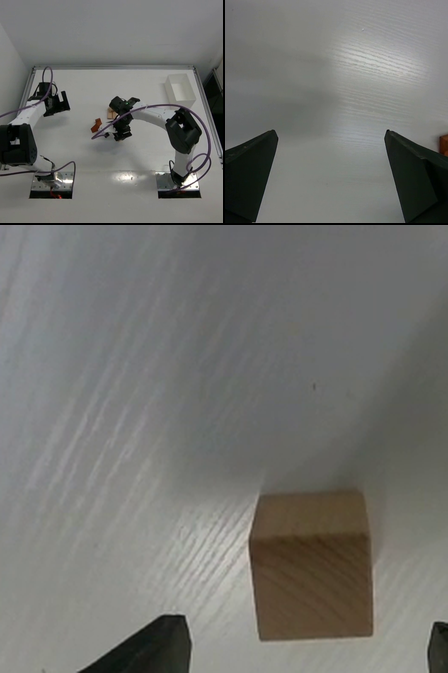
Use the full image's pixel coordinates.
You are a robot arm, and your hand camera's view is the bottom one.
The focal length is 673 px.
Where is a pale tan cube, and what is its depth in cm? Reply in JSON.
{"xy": [310, 568], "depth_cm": 16.3}
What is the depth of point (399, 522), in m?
0.190
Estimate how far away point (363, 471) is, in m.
0.183
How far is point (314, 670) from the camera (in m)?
0.210
